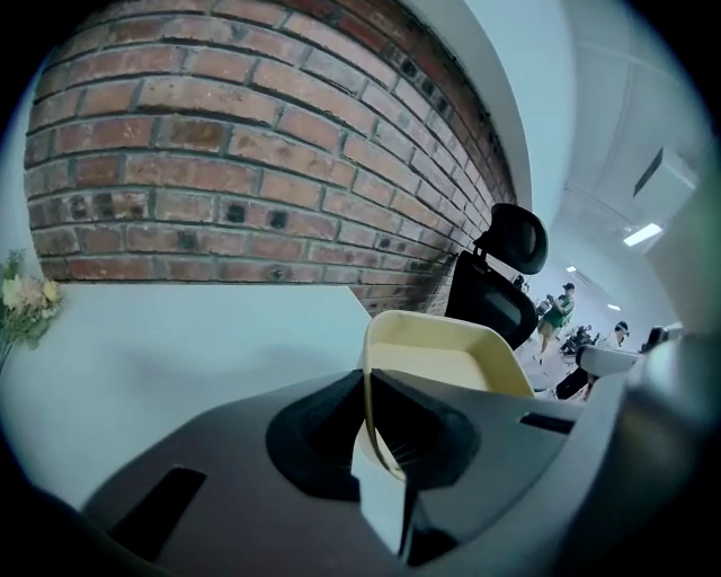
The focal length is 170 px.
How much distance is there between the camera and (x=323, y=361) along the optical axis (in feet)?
0.871

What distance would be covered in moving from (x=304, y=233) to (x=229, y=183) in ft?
0.562

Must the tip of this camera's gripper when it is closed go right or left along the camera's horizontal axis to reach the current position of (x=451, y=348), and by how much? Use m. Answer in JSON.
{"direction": "right", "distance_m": 0.089}

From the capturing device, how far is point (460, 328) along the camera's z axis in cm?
15.7

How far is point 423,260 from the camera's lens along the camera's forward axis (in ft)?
2.101

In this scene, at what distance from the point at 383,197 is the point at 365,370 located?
0.396m

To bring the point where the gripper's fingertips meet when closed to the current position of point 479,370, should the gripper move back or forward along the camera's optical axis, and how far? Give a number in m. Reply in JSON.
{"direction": "forward", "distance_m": 0.051}

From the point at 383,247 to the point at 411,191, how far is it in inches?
6.90

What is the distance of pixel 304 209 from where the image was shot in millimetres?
308

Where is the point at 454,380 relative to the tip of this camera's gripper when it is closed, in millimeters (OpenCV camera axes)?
(86, 41, 40)

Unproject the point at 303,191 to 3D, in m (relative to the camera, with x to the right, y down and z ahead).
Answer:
(-0.111, -0.184, 0.286)

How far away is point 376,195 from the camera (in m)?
0.372

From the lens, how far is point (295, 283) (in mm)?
401

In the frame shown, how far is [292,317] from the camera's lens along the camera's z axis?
314 millimetres

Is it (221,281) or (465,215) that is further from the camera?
(465,215)

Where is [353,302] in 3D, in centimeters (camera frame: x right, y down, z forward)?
(-2.4, 3.7, 43.8)

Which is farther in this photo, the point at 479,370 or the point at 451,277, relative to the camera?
the point at 451,277

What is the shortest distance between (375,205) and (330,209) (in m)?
0.116

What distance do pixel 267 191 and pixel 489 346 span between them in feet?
1.311

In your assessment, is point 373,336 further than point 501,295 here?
No

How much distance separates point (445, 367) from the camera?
15.5 centimetres

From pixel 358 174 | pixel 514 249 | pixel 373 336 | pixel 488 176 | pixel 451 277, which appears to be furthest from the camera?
pixel 451 277

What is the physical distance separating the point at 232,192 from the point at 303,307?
0.255 meters

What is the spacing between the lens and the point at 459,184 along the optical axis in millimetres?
489

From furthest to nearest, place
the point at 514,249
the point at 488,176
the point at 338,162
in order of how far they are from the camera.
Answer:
the point at 488,176 → the point at 514,249 → the point at 338,162

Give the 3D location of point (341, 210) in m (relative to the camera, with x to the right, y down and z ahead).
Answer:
(-0.045, -0.171, 0.352)

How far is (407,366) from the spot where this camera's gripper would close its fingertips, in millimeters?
54
